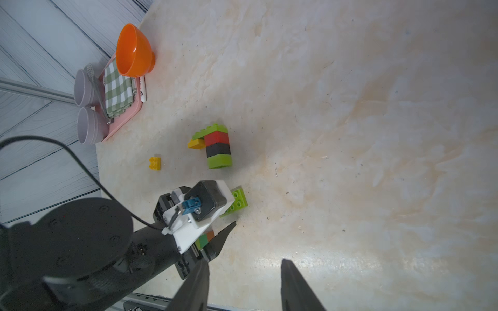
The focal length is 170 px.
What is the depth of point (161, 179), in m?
0.449
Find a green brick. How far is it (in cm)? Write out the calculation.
Position in the image: (218, 161)
Endpoints: (207, 162), (231, 159)
Size in pixels = √((231 - 207)² + (162 - 159)²) = 24 px
True size ≈ 4.2 cm
Depth = focal length · true size / size in pixels = 170 · 4.2 / 24 = 29.8 cm
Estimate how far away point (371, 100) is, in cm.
20.7
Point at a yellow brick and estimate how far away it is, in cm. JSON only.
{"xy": [196, 144], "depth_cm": 33.1}
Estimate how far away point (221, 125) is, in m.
0.317
